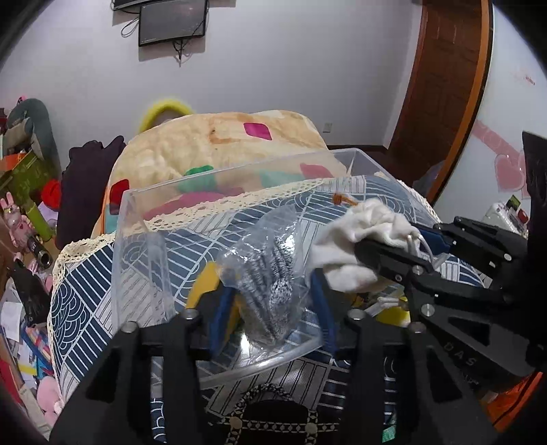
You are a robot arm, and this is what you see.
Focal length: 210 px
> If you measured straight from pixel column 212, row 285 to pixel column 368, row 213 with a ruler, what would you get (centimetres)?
Approx. 11.8 cm.
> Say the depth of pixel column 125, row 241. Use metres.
Approx. 0.125 m.
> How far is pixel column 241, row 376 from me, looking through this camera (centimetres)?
Approx. 7.6 cm.
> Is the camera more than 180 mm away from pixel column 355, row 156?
Yep.
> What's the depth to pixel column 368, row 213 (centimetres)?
Approx. 12.5 cm.
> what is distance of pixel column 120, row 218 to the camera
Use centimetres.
Approx. 13.0 cm.
